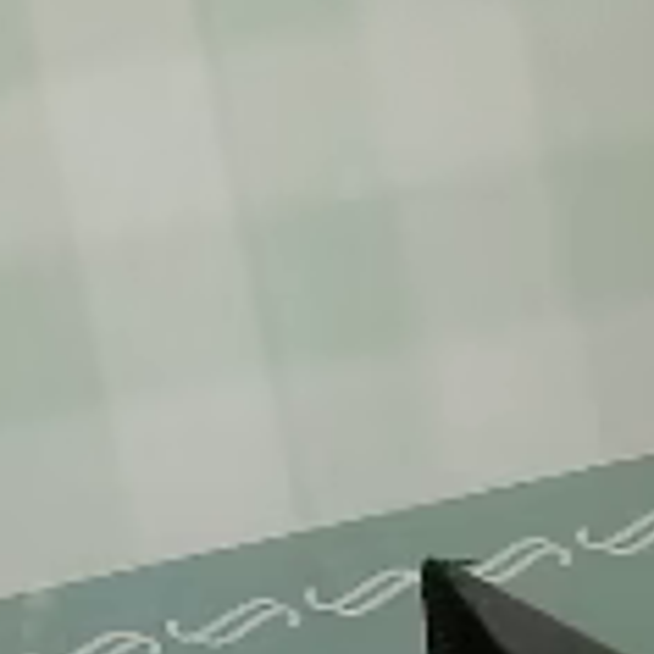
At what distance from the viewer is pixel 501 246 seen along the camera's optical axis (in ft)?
1.076

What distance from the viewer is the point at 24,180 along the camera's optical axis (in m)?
0.309

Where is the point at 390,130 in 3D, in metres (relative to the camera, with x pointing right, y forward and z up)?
(0.015, 0.324, 0.047)

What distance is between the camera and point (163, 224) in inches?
12.37

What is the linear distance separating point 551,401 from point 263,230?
82 millimetres

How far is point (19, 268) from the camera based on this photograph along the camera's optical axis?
12.13 inches

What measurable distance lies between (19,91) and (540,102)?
0.408ft

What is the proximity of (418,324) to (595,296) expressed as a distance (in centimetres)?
4.4

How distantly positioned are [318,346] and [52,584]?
0.279 ft

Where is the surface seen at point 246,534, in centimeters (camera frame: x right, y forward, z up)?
(-1.9, 31.6, -5.0)

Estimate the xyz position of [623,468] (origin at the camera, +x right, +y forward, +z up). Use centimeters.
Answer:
(7.2, 33.3, -3.5)

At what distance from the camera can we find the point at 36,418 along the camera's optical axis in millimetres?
308

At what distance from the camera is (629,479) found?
1.091 ft

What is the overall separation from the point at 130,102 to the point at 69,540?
0.342 ft

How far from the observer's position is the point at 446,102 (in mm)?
326

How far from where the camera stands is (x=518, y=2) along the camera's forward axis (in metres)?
0.329

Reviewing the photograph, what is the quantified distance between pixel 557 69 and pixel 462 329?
0.219 ft

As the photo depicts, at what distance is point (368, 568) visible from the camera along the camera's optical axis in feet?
1.052
